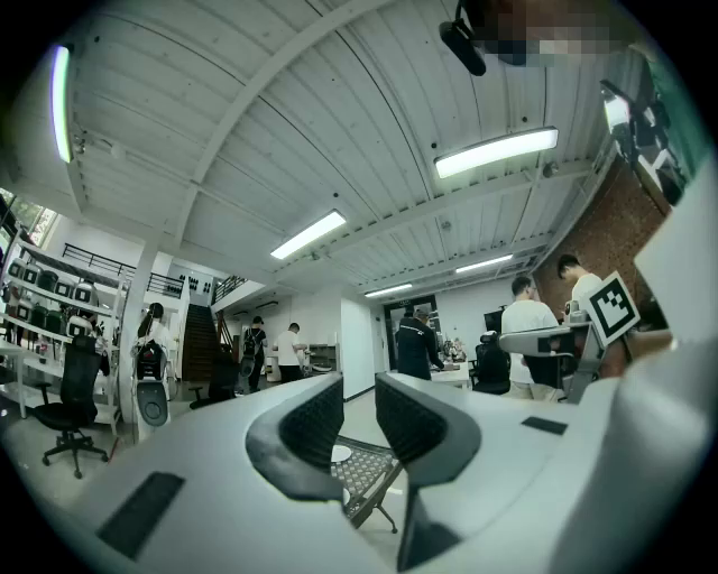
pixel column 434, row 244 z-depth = 3.0 m
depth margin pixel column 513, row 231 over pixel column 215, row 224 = 0.5 m
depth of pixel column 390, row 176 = 1.6 m
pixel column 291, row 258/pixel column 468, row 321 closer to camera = Pixel column 291, row 258
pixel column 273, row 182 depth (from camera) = 1.6 m
